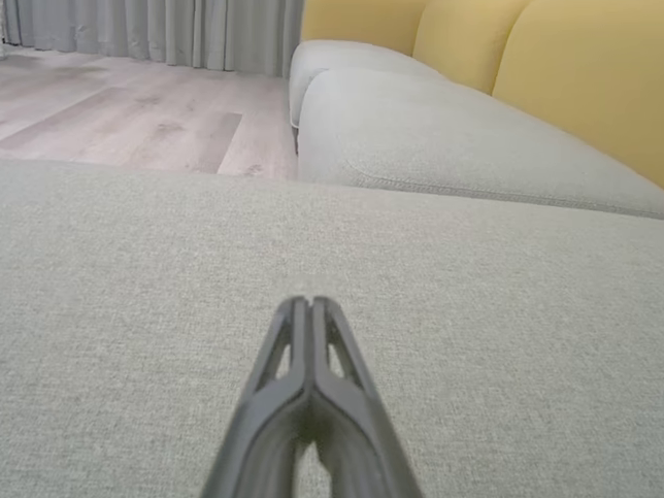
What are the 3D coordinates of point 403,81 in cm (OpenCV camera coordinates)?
(18.3, -43.2, 133.2)

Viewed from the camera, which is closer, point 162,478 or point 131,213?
point 162,478

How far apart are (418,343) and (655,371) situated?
0.131 m

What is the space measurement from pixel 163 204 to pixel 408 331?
21.9 cm

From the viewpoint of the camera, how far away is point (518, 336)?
28.4cm

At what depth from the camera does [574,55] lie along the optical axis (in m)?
1.232

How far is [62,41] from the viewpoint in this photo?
11.112 feet

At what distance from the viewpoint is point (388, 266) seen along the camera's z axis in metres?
0.333

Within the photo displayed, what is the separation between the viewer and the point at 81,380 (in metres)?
0.211

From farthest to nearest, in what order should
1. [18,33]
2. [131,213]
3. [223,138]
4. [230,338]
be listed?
[18,33] > [223,138] > [131,213] > [230,338]

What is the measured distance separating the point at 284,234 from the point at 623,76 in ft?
3.227

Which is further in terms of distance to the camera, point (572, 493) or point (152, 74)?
point (152, 74)

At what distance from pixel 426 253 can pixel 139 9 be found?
144.28 inches

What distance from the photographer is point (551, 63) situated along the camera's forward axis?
4.405ft

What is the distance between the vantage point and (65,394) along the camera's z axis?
0.204 metres

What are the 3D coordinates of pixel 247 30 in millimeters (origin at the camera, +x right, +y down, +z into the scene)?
(-577, -1493, 3468)

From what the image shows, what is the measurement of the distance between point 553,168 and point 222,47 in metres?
3.185

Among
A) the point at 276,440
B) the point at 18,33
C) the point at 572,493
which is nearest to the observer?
the point at 276,440

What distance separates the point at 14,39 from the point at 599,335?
162.64 inches

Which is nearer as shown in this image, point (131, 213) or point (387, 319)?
point (387, 319)

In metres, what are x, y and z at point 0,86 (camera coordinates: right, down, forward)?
(-1.538, -0.760, 2.262)

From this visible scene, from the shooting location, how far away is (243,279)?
29.6 centimetres

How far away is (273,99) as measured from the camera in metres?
2.809
